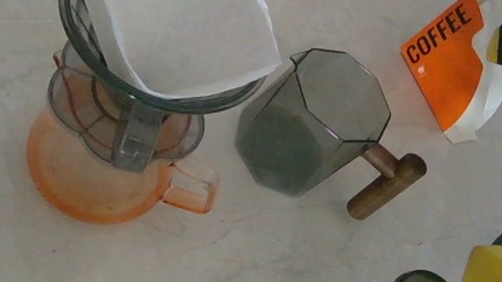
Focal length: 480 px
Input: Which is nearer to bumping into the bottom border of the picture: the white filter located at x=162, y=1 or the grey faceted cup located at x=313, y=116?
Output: The grey faceted cup
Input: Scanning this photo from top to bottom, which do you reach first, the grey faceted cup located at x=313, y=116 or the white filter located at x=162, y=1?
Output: The white filter
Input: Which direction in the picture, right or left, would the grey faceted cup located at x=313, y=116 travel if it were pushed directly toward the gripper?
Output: Left
